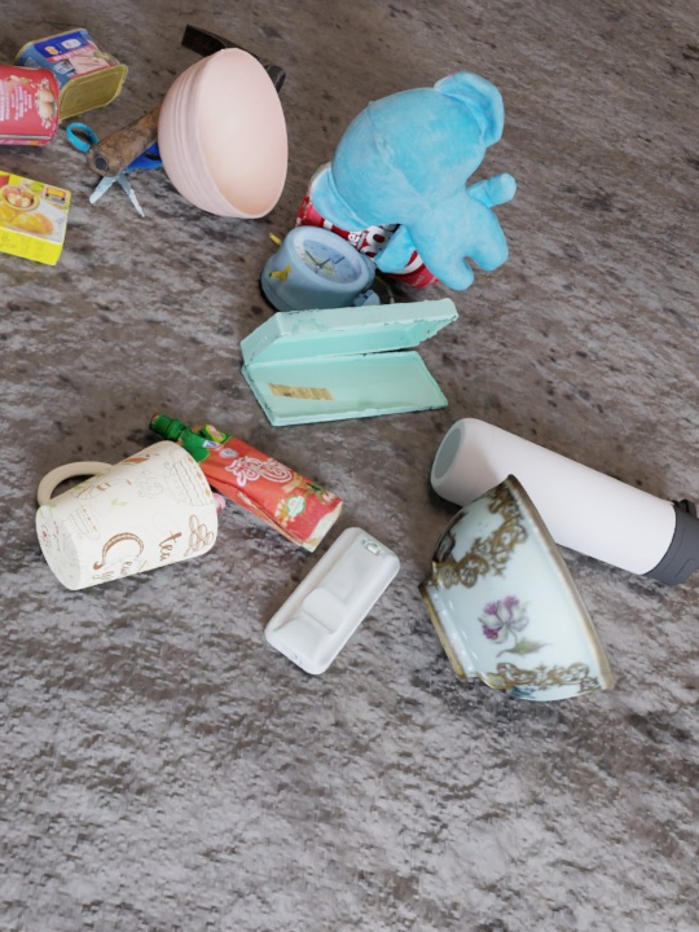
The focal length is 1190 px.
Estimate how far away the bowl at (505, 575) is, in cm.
82.1
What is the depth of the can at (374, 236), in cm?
111.5
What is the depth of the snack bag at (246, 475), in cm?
87.3
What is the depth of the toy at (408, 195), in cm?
103.4
